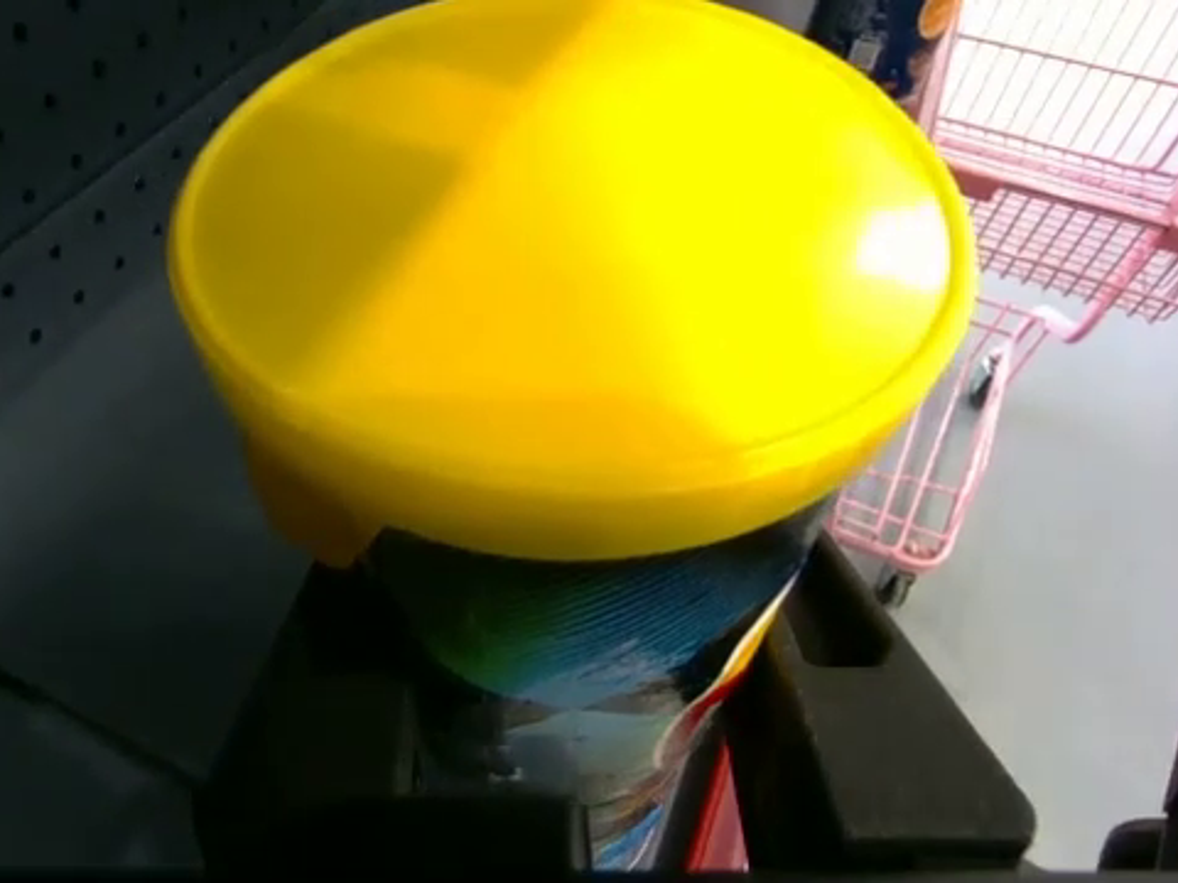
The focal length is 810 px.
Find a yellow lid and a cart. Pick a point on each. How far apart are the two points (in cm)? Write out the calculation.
Yellow lid: pixel (577, 278), depth: about 6.4 cm
Cart: pixel (1132, 231), depth: about 82.4 cm
Difference across the image: about 68.1 cm
Depth difference = 82.4 - 6.4 = 76.0 cm
Distance = sqrt(difference across the image^2 + depth difference^2) = sqrt(68.1^2 + 76.0^2) = 102.0 cm
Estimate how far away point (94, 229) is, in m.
0.336
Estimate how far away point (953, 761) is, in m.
0.073
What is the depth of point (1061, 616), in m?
1.126
